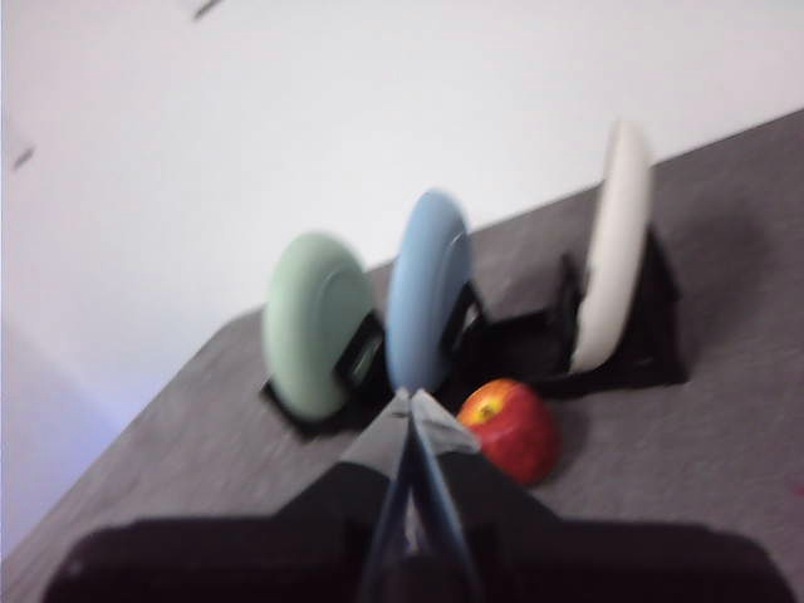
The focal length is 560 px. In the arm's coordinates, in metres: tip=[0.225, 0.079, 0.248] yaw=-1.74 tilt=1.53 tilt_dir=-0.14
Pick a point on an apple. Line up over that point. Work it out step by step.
Apple: pixel (511, 423)
Where the gripper would land: below the image
Gap right in the image ≈ -0.007 m
Gap up in the image ≈ 0.206 m
Image right, in the arm's axes = (cos(yaw), sin(yaw)) = (cos(-1.74), sin(-1.74)) = (-0.168, -0.986)
Image up, in the arm's axes = (-sin(yaw), cos(yaw)) = (0.986, -0.168)
Move = gap right × image right + gap up × image up = -0.007 × (-0.168, -0.986) + 0.206 × (0.986, -0.168) = (0.204, -0.028) m
New position = tip + move = (0.225, 0.079) + (0.204, -0.028) = (0.429, 0.051) m
Distance to move = √(0.204² + (-0.028)²) = 0.206 m
Lined up already (within 0.02 m)? 0.206 ≥ 0.02, so no
